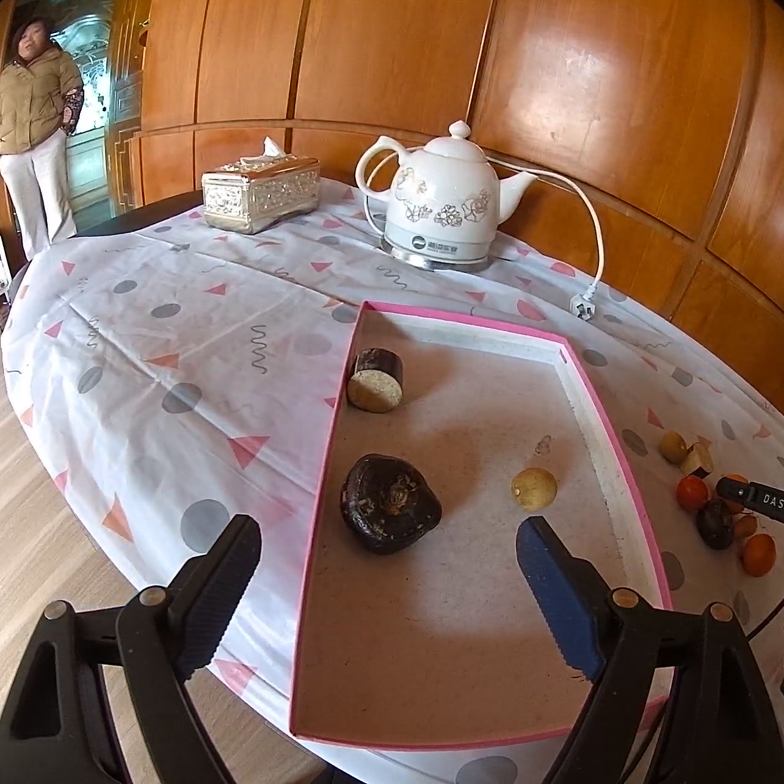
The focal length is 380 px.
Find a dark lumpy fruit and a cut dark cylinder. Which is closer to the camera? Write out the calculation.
Dark lumpy fruit: pixel (389, 507), depth ≈ 17.0 cm
Cut dark cylinder: pixel (375, 385), depth ≈ 23.0 cm
Comparison: 17.0 < 23.0
Answer: dark lumpy fruit
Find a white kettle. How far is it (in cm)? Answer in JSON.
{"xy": [446, 201], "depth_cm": 37.9}
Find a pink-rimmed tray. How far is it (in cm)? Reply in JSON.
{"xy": [426, 645], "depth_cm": 14.7}
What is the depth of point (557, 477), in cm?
22.8
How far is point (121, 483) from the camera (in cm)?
18.9
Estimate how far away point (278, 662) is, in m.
0.139
